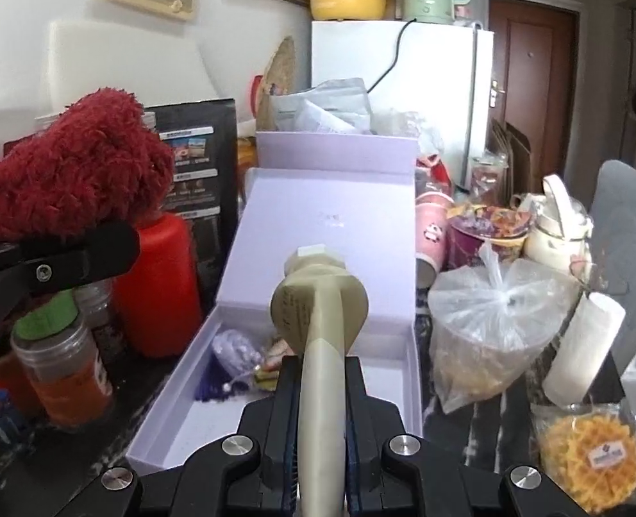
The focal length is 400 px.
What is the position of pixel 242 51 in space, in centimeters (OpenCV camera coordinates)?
(-18.1, -49.3, 84.1)

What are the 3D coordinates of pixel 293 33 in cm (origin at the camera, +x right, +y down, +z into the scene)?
(-7.6, -68.6, 106.8)

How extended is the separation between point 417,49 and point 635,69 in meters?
2.410

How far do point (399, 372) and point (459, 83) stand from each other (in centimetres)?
84.8

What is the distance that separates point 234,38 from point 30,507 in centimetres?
93.0

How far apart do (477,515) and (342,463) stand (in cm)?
3.1

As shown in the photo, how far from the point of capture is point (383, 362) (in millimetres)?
435

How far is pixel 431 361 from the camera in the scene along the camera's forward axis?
43.7 centimetres

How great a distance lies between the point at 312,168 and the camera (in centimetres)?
55.2

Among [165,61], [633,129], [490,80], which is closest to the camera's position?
[165,61]

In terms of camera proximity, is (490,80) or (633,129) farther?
(633,129)

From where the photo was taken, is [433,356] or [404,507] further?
[433,356]

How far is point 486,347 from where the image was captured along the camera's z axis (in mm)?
335

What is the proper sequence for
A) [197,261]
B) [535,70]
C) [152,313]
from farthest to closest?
[535,70] → [197,261] → [152,313]

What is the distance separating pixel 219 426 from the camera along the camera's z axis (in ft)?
1.145

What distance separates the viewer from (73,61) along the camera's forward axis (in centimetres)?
43.4

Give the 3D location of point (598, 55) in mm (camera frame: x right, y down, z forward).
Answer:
(2377, -1734, 2401)

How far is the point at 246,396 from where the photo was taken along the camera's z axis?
38.4cm

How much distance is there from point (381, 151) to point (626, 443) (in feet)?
1.501

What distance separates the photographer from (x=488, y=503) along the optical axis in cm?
6.0

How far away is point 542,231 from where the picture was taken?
0.495 meters

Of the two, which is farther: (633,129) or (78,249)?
(633,129)

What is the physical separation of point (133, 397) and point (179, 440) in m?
0.089
